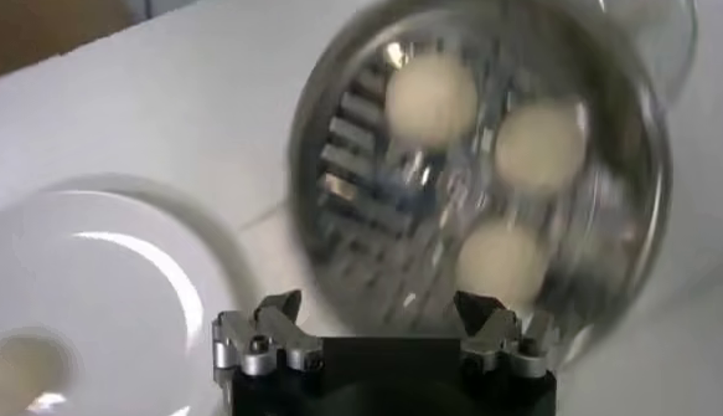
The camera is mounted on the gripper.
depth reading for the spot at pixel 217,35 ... 456 mm
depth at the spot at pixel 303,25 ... 471 mm
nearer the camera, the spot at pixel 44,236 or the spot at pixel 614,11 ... The spot at pixel 44,236
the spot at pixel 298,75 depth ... 473 mm
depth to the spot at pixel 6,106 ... 424 mm
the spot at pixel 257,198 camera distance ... 473 mm
